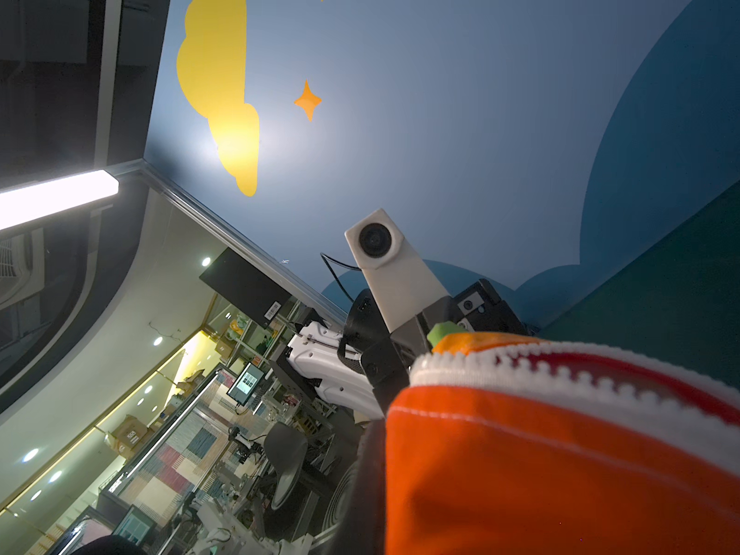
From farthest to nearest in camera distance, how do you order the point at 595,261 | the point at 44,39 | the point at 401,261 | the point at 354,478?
the point at 44,39
the point at 595,261
the point at 401,261
the point at 354,478

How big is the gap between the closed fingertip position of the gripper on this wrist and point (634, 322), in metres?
0.52

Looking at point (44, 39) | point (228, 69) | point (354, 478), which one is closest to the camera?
point (354, 478)

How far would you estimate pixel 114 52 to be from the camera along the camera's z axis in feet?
6.02

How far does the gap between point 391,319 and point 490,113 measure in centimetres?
47.4

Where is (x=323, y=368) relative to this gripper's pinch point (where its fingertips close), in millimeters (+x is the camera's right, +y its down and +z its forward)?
(-67, 73, 351)

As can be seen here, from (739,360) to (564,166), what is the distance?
1.088 ft

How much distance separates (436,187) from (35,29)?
2495mm

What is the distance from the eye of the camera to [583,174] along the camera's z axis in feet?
1.66

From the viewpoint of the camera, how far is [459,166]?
0.57 meters

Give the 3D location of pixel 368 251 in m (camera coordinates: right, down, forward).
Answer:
(0.000, -0.016, 0.199)

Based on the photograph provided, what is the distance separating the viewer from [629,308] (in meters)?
0.46

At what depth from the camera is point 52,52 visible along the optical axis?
1795 mm

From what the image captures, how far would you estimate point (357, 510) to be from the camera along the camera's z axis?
0.212 feet

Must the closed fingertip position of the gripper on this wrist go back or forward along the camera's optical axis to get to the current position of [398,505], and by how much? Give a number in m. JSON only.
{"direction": "back", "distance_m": 0.032}

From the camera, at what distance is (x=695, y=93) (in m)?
0.41

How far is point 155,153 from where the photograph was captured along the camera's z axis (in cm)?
79.8

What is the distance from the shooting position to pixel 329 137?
62.4 cm

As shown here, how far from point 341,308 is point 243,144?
43.2 cm

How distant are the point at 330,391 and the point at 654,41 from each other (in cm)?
66.7

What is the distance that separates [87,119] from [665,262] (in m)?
2.99

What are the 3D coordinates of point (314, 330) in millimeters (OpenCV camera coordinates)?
(-75, 67, 442)

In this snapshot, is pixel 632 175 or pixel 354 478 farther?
pixel 632 175

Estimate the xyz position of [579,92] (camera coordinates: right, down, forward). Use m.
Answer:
(0.330, -0.273, 0.458)

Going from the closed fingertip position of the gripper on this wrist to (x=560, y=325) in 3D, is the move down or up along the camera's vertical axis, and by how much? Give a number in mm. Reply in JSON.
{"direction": "down", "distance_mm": 40}

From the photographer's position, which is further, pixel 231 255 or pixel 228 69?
pixel 231 255

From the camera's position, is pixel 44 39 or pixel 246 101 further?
pixel 44 39
